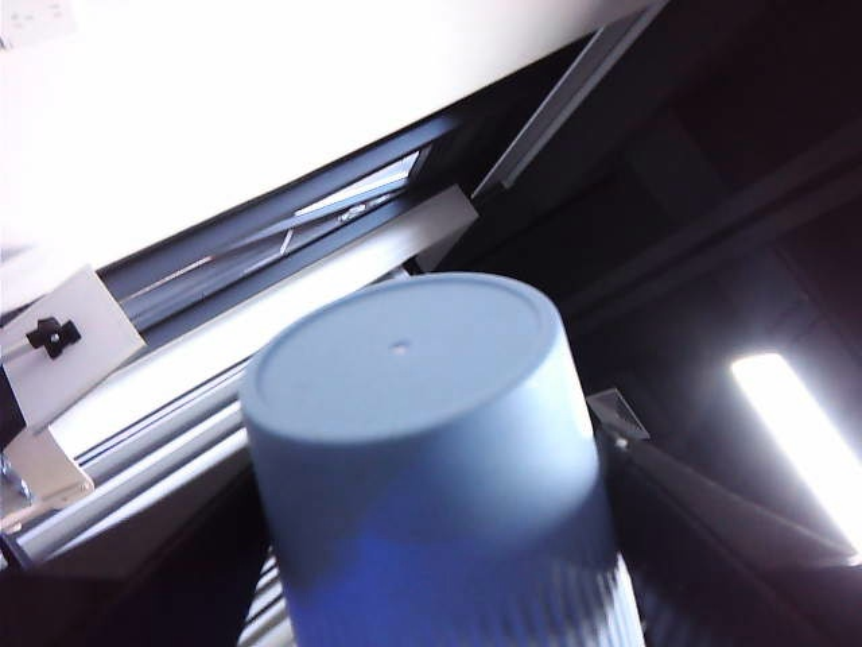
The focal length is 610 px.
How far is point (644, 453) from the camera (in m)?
0.12
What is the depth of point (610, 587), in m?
0.10
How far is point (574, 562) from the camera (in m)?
0.10
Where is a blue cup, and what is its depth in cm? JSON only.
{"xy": [416, 445], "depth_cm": 8.6}
